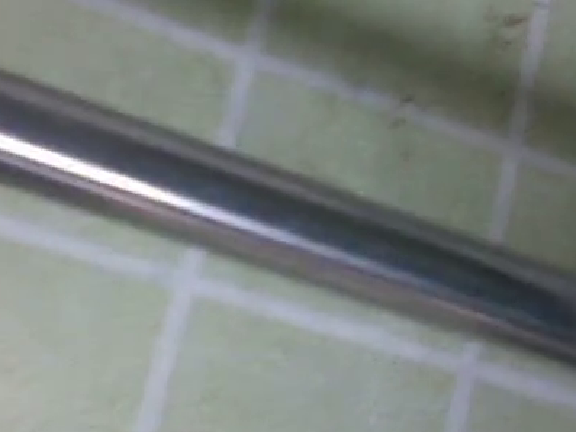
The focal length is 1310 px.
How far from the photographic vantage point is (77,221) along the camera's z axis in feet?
0.677

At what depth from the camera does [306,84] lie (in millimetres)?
221

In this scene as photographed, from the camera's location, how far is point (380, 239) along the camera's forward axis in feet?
0.452

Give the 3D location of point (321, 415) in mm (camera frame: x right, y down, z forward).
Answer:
(5, 32, 207)

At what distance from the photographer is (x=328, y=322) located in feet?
0.693

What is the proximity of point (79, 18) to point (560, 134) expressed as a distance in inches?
3.34

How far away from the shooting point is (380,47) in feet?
0.741

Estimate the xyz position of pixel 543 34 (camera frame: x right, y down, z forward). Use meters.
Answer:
(0.046, -0.033, 0.234)

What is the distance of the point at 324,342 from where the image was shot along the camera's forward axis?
21.0 centimetres

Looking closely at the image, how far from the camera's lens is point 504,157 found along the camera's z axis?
226mm

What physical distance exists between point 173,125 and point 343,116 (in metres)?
0.029

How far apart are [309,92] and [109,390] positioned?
0.196 feet

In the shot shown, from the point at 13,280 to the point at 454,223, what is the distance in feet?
0.237

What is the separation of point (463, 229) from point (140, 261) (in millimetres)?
55

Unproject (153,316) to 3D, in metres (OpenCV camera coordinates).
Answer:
(-0.021, 0.016, 0.205)

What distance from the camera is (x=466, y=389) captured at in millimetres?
214

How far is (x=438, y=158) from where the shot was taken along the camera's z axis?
0.223 metres
